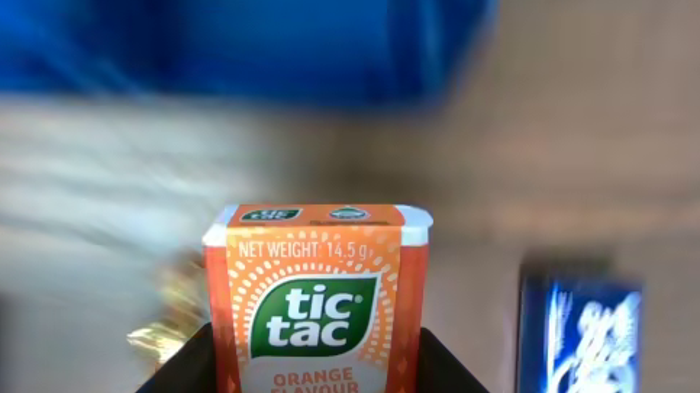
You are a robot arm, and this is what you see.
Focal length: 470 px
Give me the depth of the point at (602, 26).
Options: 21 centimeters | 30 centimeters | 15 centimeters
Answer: 21 centimeters
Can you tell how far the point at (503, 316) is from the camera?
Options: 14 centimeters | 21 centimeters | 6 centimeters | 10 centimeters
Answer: 21 centimeters
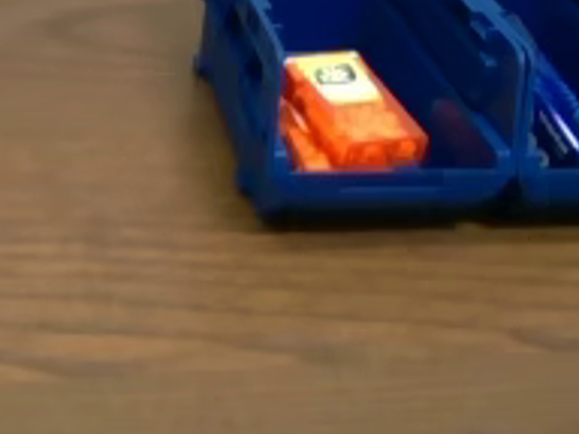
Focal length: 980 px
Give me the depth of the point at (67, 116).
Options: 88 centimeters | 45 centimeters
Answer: 45 centimeters
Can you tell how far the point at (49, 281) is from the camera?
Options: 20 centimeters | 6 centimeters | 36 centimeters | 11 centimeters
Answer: 36 centimeters
